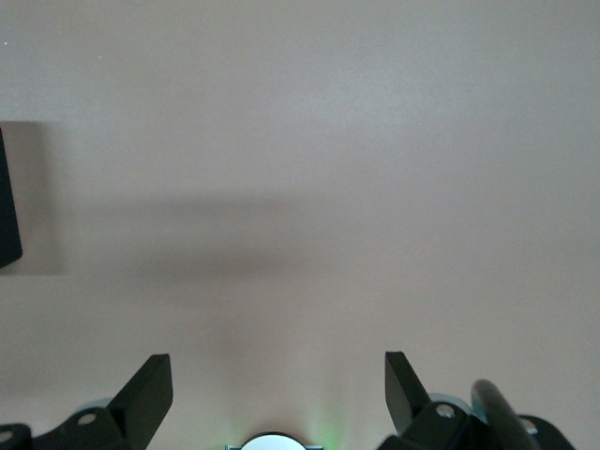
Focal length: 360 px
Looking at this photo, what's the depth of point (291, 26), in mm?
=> about 530 mm
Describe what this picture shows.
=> A mostly bare, pale grey surface with soft shadows is seen past two black gripper fingers, with a dark object at the left edge and a bright white rounded shape and a faint green glow at the bottom.
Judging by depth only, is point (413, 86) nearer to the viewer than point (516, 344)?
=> yes
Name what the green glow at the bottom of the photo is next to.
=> The green glow is next to a bright white rounded object at the bottom edge.
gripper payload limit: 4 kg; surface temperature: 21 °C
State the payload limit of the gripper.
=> The gripper's payload limit is 4 kg.
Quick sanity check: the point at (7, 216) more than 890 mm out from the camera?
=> no
